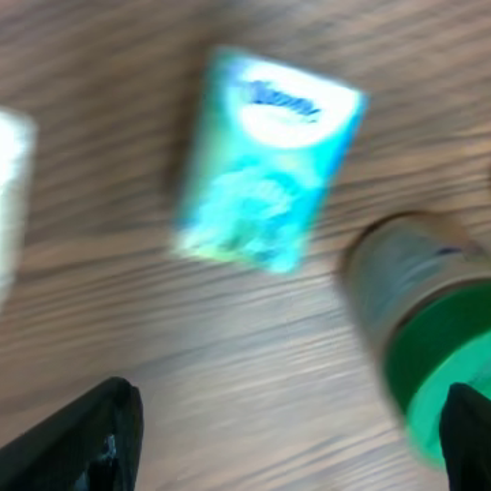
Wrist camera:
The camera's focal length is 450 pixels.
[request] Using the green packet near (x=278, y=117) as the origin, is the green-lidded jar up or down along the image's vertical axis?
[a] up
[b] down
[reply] [b]
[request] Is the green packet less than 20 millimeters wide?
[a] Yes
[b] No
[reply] [b]
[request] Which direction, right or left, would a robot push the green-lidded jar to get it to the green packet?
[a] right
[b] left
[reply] [b]
